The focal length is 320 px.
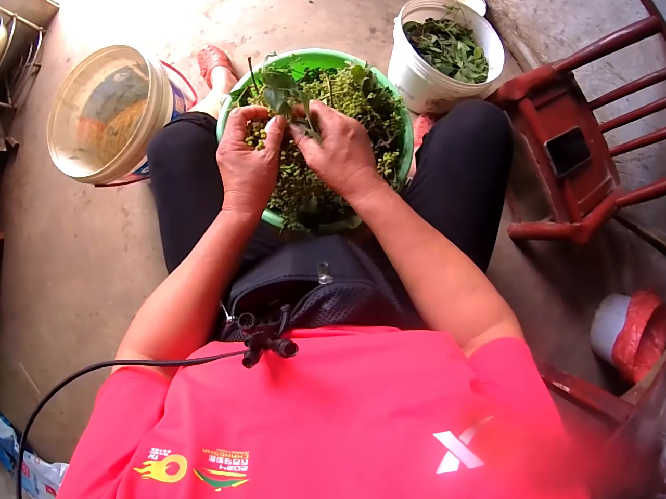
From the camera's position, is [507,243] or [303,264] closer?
[303,264]

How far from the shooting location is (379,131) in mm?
495

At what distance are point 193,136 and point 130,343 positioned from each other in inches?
12.14

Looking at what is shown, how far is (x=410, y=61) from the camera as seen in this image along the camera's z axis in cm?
58.4

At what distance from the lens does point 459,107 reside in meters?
0.38

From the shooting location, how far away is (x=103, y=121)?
62.9cm

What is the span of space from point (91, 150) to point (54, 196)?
41.6 cm

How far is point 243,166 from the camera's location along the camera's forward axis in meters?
0.33

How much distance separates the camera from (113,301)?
82.7 cm

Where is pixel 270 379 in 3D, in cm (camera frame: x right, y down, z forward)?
(-4.4, 9.6, 21.9)

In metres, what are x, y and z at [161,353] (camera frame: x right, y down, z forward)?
(-0.179, 0.110, 0.290)

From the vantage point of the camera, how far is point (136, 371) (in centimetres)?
24.6

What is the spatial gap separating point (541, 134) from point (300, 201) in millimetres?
546

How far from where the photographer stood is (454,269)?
0.32 m

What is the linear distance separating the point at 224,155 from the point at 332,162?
4.70 inches

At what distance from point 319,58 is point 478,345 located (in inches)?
20.03

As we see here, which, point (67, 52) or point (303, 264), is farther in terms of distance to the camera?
point (67, 52)

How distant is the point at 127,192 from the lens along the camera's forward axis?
32.30 inches

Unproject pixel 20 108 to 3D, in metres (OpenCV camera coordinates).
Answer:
(-1.288, -0.672, 0.768)

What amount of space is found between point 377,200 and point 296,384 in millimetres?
207
